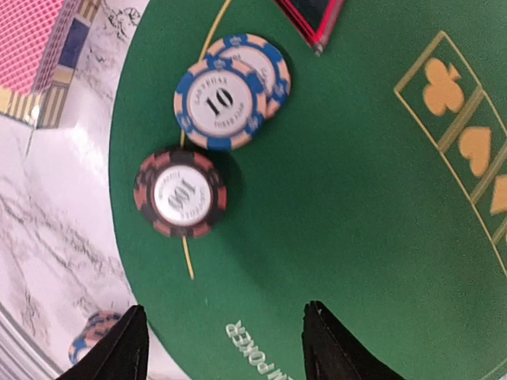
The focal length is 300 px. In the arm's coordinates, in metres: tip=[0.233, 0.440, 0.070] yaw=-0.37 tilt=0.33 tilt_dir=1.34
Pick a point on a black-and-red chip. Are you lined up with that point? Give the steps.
Black-and-red chip: pixel (180, 192)
Going straight down, the gripper lands at: (230, 257)
Offset right in the image ≈ -0.022 m
Offset up in the image ≈ 0.037 m
Image right, in the arm's axes = (cos(yaw), sin(yaw)) = (cos(-0.37), sin(-0.37)) = (0.932, -0.362)
Image up, in the arm's axes = (-sin(yaw), cos(yaw)) = (0.362, 0.932)
Move = offset right × image right + offset up × image up = -0.022 × (0.932, -0.362) + 0.037 × (0.362, 0.932) = (-0.007, 0.042) m
Goal = tip + move = (0.233, 0.440) + (-0.007, 0.042) = (0.226, 0.482) m
Distance to move = √((-0.007)² + 0.042²) = 0.043 m
Lined up (within 0.02 m)? 0.043 ≥ 0.02, so no
